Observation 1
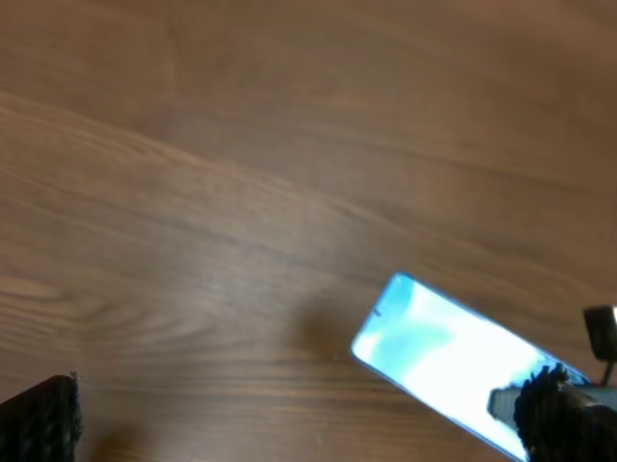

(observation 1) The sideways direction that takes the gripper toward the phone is right.
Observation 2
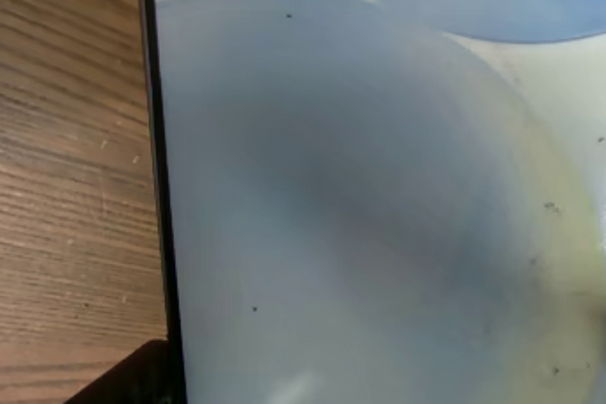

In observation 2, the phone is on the right.
